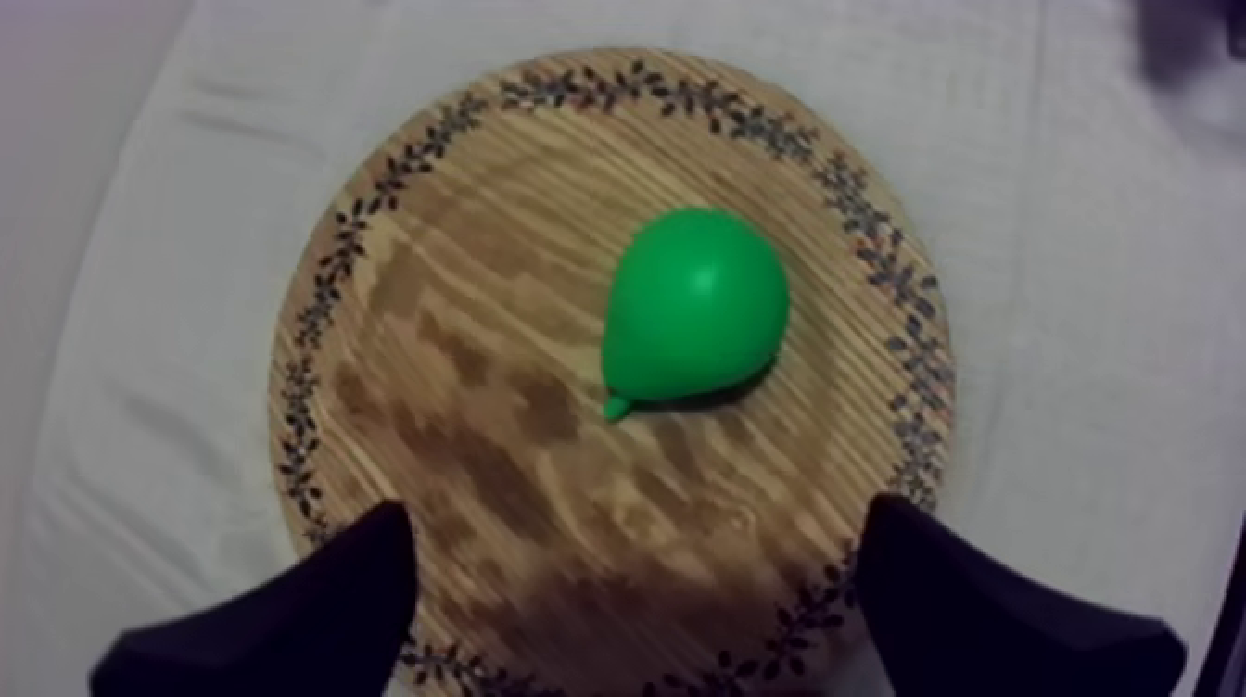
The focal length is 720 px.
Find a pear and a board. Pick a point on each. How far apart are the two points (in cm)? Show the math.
Pear: pixel (696, 306), depth: about 25.6 cm
Board: pixel (466, 427), depth: about 33.1 cm
Difference across the image: about 11.2 cm
Depth difference = 33.1 - 25.6 = 7.5 cm
Total distance = sqrt(difference across the image^2 + depth difference^2) = sqrt(11.2^2 + 7.5^2) = 13.5 cm
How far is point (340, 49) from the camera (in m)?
0.40
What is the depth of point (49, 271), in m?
0.42
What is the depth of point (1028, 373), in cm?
27.4
